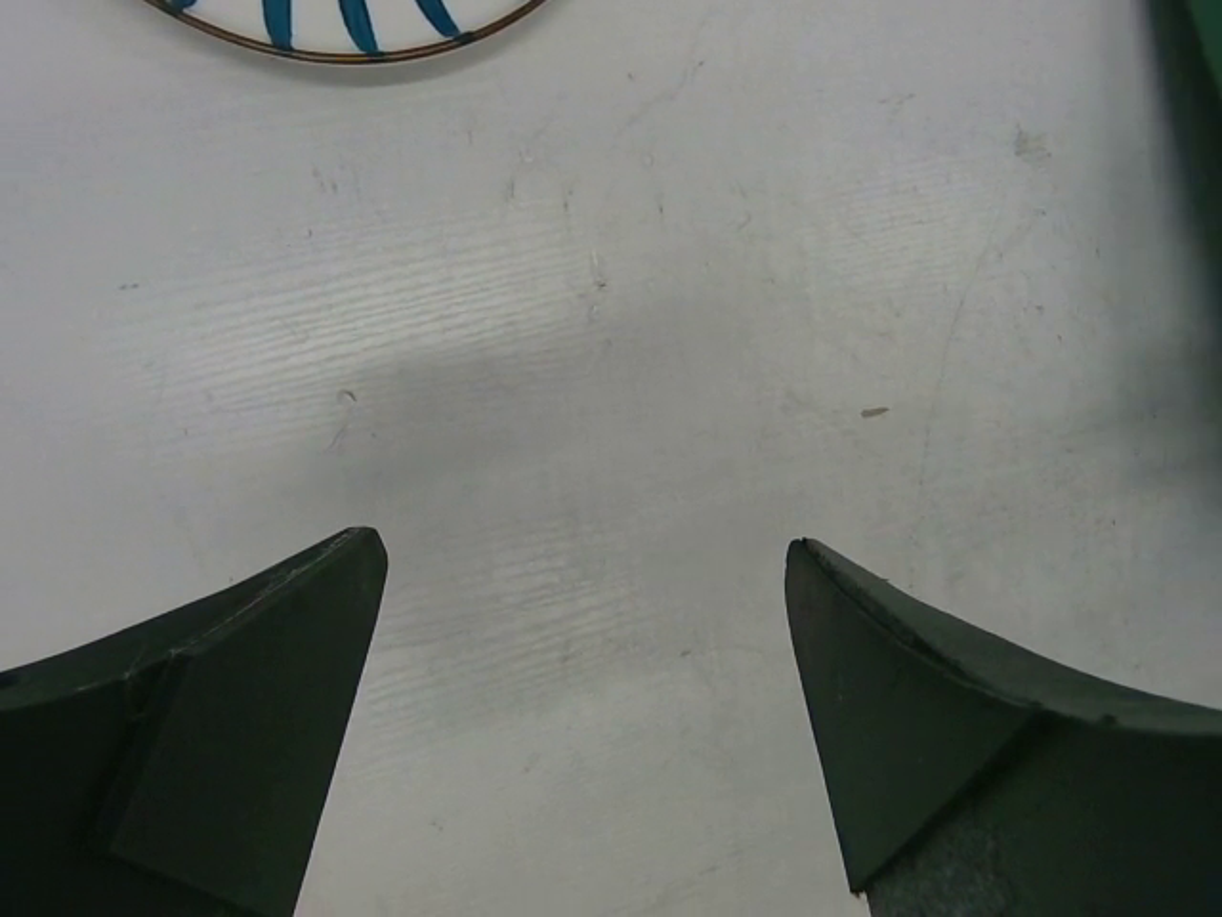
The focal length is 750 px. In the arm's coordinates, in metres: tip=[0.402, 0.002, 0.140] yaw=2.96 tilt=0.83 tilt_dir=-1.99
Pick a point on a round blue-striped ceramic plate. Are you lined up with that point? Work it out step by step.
Round blue-striped ceramic plate: pixel (337, 37)
Spot straight below the gripper: (510, 486)
Error right in the image ≈ -0.055 m
Error up in the image ≈ 0.142 m
Image right, in the arm's axes = (cos(yaw), sin(yaw)) = (cos(2.96), sin(2.96)) = (-0.984, 0.181)
Image up, in the arm's axes = (-sin(yaw), cos(yaw)) = (-0.181, -0.984)
Move = error right × image right + error up × image up = -0.055 × (-0.984, 0.181) + 0.142 × (-0.181, -0.984) = (0.028, -0.150) m
Goal = tip + move = (0.402, 0.002) + (0.028, -0.150) = (0.430, -0.148) m
Length of the move = √(0.028² + (-0.150)²) = 0.153 m
Lined up (within 0.02 m)? 0.153 ≥ 0.02, so no
